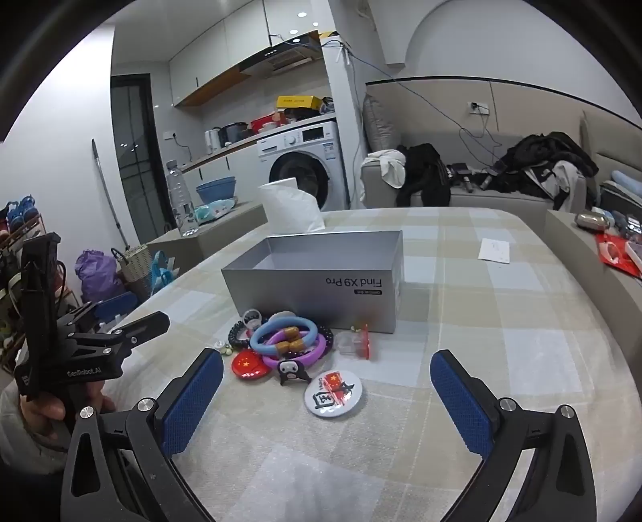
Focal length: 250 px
Does the camera see the surface at 459,178 from a shorter distance than the surface at 194,100? (Y/N)
Y
how far away is the surface at 411,199 from the camera in this shot
Give it in cm.
119.9 cm
Depth of the surface at 435,470 from the viewer, in cm?
10.1 cm
From this vantage point, how far off is the surface at 439,80, in cm?
127.5 cm
Say the depth of the surface at 502,105. Give it in cm.
116.2 cm
The surface at 331,101 — depth, in cm?
133.6 cm
